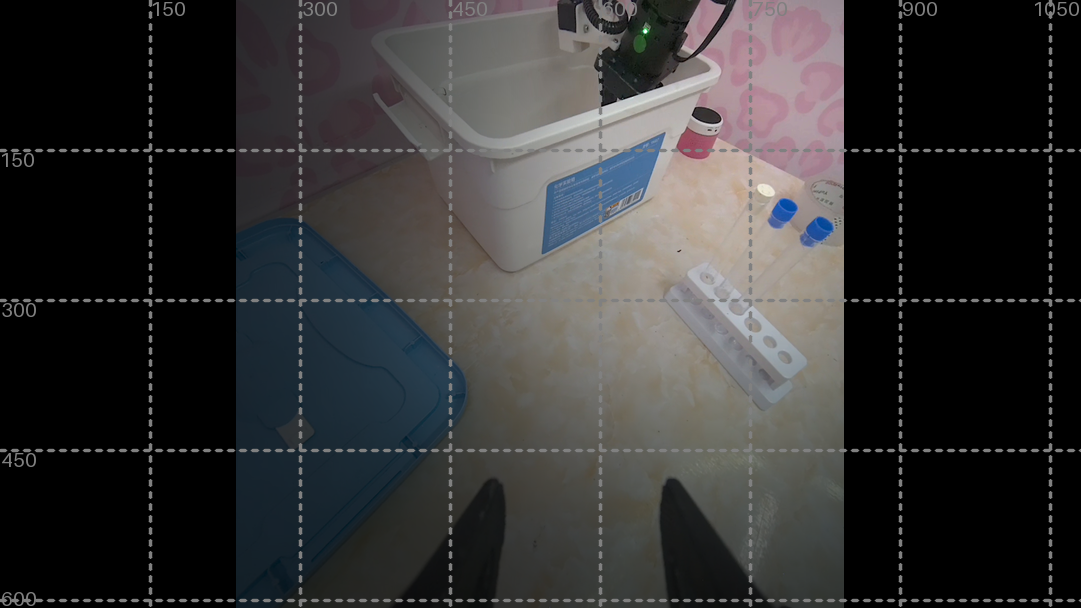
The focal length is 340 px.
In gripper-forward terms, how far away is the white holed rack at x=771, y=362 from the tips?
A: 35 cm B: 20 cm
B
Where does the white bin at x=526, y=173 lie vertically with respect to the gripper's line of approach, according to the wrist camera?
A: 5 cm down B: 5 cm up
B
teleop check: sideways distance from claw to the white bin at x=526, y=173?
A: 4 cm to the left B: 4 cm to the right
A
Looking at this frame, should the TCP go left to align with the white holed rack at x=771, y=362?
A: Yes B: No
B
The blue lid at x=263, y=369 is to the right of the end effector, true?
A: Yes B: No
B
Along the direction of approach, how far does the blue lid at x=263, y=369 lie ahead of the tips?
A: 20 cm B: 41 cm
A
